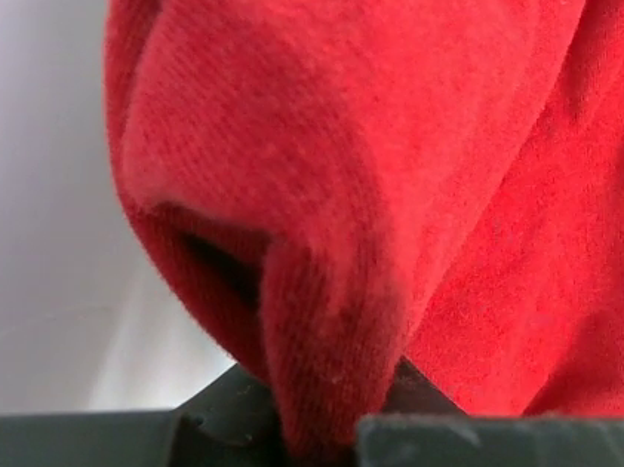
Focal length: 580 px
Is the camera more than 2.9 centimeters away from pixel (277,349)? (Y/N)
Y
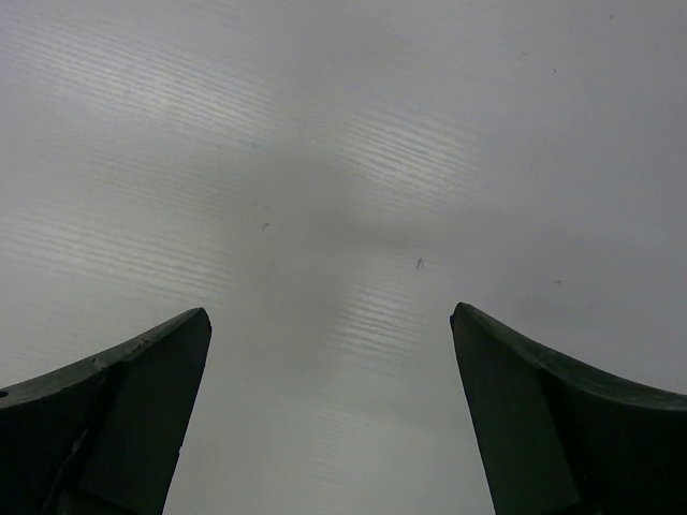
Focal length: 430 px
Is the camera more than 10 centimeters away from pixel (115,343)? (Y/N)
Y
